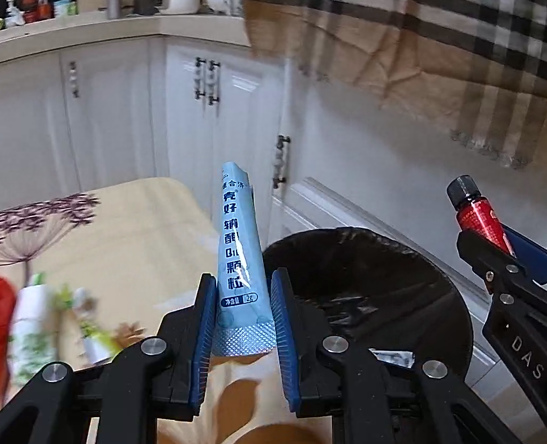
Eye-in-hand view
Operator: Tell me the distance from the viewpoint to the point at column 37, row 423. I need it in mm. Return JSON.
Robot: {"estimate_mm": 45}
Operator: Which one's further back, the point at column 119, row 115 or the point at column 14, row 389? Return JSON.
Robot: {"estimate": "point at column 119, row 115"}
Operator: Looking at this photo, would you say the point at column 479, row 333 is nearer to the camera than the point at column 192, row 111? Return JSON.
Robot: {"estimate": true}
